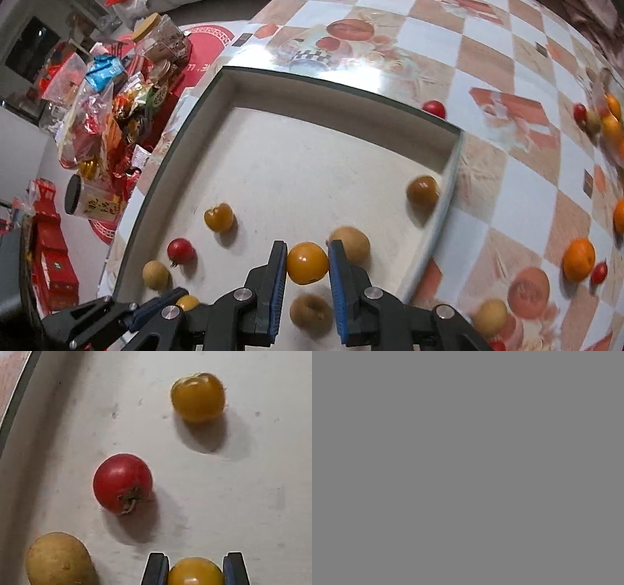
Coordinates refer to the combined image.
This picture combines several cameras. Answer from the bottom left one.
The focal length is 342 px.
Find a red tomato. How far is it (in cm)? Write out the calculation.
Location: (122, 481)
Opposite edges: (96, 500), (147, 466)
Apparent span = √((147 − 96)² + (500 − 466)²) = 61 px
True span ≈ 2.3 cm
Depth = focal length × true span ÷ apparent span = 342 × 2.3 ÷ 61 = 12.9 cm
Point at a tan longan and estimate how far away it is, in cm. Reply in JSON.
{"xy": [59, 567], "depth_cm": 10.7}
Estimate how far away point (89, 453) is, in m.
0.143
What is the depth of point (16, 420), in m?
0.117
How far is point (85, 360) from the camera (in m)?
0.156
